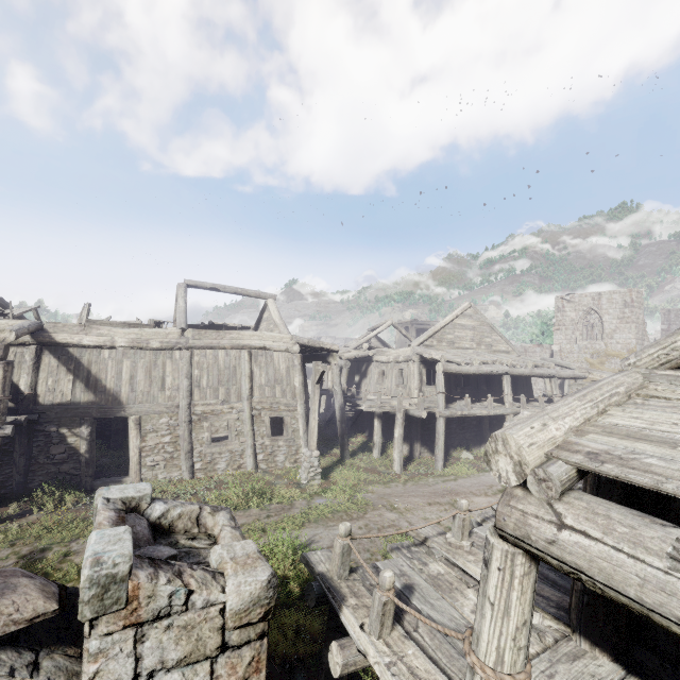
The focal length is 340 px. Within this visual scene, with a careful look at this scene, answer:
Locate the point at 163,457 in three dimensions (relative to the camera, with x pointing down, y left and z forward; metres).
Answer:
(4.46, 6.72, 12.91)

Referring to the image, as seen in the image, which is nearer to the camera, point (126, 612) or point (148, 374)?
point (126, 612)

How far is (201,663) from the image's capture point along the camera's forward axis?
107 inches

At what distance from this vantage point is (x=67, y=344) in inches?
471

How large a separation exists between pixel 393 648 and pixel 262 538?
5291 millimetres

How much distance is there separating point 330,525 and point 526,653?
792cm

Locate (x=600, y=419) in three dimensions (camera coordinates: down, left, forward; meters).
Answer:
(0.75, -2.46, 3.21)

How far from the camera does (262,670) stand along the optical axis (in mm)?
2975

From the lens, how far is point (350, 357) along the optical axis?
22.6m

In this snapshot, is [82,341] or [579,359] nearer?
[82,341]

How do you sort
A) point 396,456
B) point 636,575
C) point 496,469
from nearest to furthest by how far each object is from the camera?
point 636,575
point 496,469
point 396,456

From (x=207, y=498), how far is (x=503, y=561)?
1075 centimetres

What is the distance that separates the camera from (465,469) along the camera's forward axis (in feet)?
52.5

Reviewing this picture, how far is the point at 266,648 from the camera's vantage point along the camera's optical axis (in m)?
2.99

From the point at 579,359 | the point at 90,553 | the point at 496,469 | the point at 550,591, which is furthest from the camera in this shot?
the point at 579,359

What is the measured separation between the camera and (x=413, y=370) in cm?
1877

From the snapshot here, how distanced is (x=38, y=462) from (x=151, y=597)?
12480 mm

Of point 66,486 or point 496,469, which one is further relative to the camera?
point 66,486

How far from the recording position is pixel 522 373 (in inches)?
760

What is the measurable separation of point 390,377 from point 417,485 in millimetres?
8267

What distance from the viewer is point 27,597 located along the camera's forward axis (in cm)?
257

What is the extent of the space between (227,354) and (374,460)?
28.1 feet

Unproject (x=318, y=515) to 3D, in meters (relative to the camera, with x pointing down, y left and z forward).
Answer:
(5.35, 0.66, 10.35)
